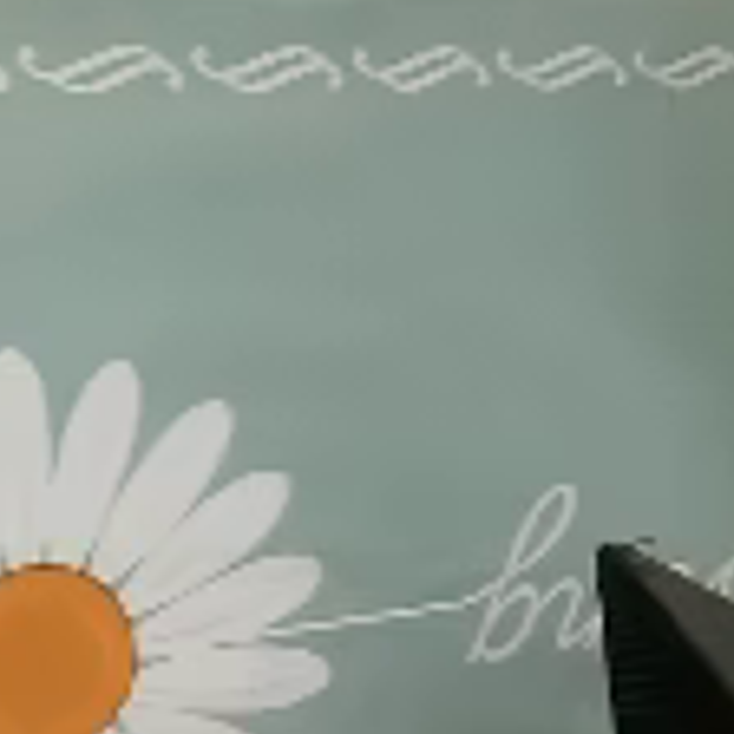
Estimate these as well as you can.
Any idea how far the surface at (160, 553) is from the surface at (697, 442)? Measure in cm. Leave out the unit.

13.1

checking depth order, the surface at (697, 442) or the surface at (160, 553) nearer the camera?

surface at (160, 553)

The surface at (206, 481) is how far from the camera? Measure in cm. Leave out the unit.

31.5

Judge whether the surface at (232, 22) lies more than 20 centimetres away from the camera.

Yes

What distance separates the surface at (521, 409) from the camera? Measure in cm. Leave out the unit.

34.6

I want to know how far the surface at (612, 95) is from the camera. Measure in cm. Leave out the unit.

35.5

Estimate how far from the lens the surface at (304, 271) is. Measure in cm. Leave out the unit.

32.3

